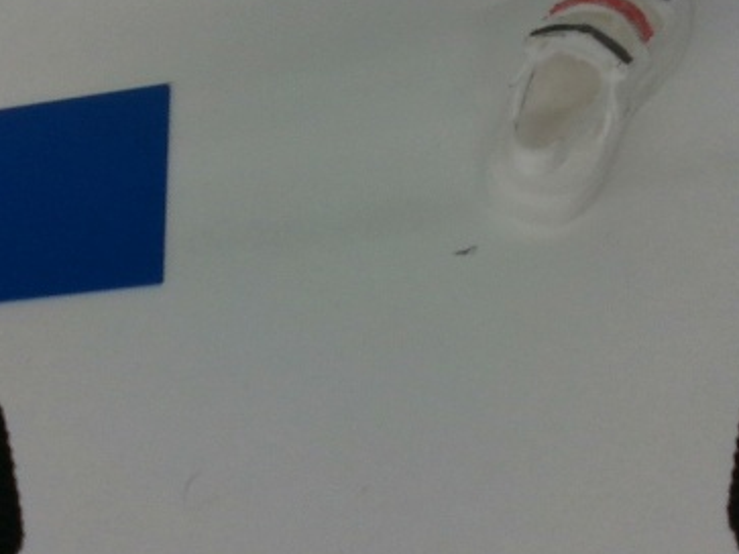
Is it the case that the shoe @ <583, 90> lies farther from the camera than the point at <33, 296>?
no
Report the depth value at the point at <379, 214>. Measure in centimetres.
40.3 cm
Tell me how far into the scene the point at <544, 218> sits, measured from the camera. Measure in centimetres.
38.5 cm
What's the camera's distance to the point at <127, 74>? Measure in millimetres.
457 mm
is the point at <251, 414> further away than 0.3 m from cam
yes
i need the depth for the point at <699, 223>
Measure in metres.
0.370 m
